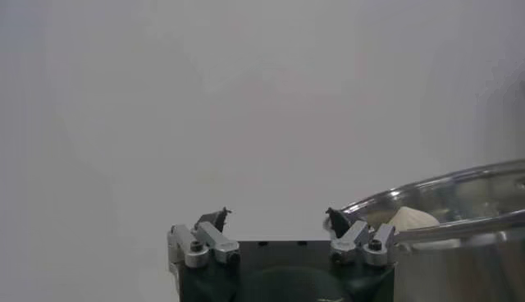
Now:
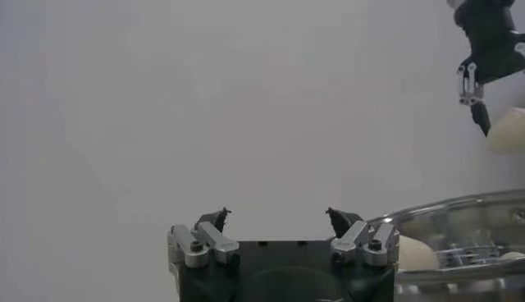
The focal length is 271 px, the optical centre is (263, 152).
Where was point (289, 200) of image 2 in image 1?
[296, 179]
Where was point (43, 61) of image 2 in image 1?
[50, 46]
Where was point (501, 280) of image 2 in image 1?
[502, 233]
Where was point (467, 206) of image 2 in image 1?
[473, 177]
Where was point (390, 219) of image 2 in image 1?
[397, 192]
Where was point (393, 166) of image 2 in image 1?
[399, 144]
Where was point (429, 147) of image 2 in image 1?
[436, 124]
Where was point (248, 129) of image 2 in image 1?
[254, 109]
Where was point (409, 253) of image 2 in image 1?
[414, 221]
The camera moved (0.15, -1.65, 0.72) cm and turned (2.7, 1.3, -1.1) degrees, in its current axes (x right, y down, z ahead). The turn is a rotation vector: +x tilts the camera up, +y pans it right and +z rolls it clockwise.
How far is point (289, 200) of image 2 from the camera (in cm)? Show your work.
Same point in image 1: (296, 179)
Lens distortion: small
Without the rotation = (296, 179) rotated by (-2.7, -1.3, 1.1) degrees = (289, 192)
Parallax in y = 192 − 200 = -8 px, too small to triangulate
Estimated depth ≈ 63.8 cm
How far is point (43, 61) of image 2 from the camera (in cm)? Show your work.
Same point in image 1: (50, 46)
Lens distortion: small
Without the rotation = (50, 46) rotated by (-2.7, -1.3, 1.1) degrees = (46, 55)
Parallax in y = 55 − 61 = -6 px, too small to triangulate
Estimated depth ≈ 57.8 cm
